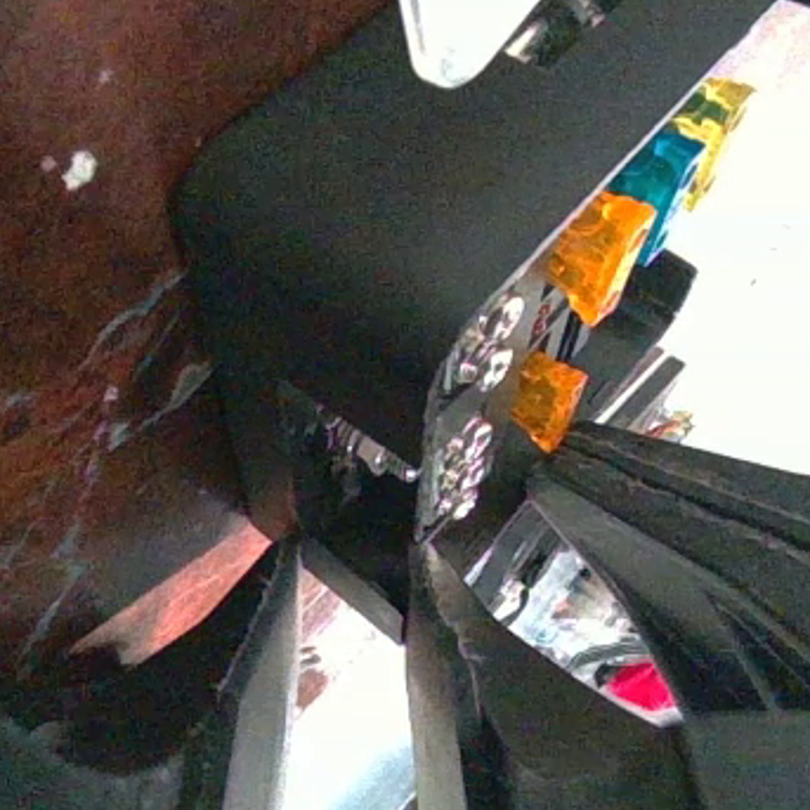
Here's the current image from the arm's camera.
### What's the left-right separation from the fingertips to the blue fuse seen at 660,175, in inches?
Probably 1.7 inches to the right.

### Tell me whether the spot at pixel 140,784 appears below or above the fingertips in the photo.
The spot at pixel 140,784 appears below the fingertips in the photo.

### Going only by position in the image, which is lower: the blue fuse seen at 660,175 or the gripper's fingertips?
The gripper's fingertips are lower in the image.

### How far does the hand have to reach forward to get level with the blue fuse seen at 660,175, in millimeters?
Close to 15 millimeters.

